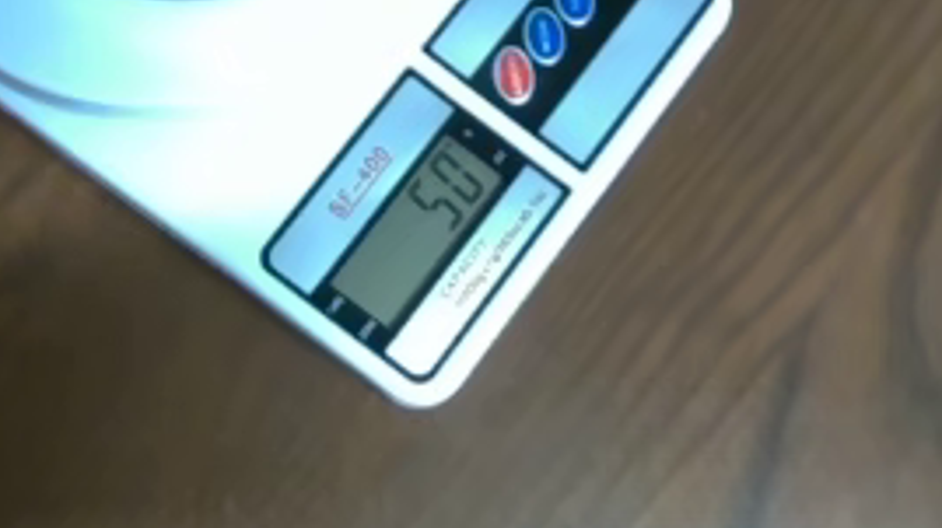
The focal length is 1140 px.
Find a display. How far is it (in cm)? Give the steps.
Pixel: (432, 215)
Opposite edges: (361, 305), (476, 155)
Size in pixels = √((476 - 361)² + (305 - 155)²) = 189 px
Actual size ≈ 5.1 cm
Distance from the camera = focal length · actual size / size in pixels = 1140 · 5.1 / 189 = 30.8 cm
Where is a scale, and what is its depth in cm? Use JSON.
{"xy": [369, 124], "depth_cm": 30.4}
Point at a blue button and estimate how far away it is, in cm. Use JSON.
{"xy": [541, 33], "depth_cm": 31.2}
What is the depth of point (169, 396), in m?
0.311
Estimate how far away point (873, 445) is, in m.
0.309
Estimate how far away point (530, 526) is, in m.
0.304
